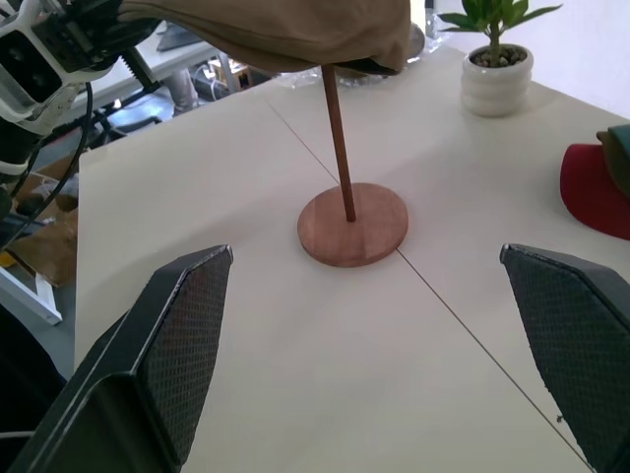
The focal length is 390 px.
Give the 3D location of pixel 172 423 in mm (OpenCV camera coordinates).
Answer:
(-24, 32, 65)

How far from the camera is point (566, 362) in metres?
0.076

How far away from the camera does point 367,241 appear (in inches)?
18.41

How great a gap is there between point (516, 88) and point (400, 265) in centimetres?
36.2

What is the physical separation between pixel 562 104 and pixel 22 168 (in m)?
0.703

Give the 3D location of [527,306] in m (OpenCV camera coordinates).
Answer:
(0.052, 0.017, 0.092)

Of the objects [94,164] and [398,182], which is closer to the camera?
[398,182]

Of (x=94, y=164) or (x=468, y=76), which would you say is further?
(x=94, y=164)

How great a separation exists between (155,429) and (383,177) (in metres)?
0.525

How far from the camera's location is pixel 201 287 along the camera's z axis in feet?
0.263

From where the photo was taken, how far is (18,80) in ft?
0.854

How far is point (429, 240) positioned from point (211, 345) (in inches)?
16.02

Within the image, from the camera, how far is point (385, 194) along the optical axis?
1.705ft

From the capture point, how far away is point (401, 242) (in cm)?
46.3

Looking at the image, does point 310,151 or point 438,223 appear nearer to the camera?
point 438,223

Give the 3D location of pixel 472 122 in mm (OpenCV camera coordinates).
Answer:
(256, -179, 610)

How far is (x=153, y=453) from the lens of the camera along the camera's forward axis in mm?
64

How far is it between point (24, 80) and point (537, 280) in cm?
32.5

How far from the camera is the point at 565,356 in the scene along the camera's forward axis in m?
0.077

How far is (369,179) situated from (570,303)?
49.6cm

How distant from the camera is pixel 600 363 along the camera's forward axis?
0.066 meters

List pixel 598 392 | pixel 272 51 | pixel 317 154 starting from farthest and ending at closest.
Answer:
pixel 317 154 → pixel 272 51 → pixel 598 392

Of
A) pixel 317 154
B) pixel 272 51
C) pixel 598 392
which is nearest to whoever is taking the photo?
pixel 598 392
